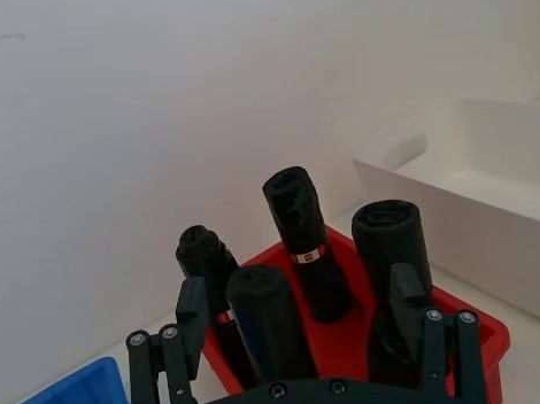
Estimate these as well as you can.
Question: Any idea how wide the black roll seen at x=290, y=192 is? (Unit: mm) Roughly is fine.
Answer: Around 38mm

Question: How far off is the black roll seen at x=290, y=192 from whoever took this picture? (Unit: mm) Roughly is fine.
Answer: Around 392mm

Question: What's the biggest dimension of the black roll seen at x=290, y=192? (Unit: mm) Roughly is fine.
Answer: Around 158mm

